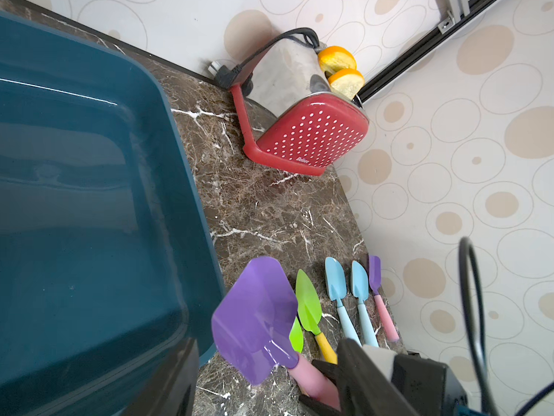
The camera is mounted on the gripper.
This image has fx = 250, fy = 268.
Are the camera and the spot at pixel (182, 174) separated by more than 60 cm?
Nope.
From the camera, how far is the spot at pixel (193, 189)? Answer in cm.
The spot at pixel (193, 189) sits about 29.8 cm away.
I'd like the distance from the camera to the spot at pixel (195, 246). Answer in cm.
That's 29.6 cm.
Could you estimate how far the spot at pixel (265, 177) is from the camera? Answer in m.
0.535 m, roughly.
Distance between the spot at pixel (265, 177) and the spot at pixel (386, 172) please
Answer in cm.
Roughly 44.1 cm.
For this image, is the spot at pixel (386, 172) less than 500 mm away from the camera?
Nope.
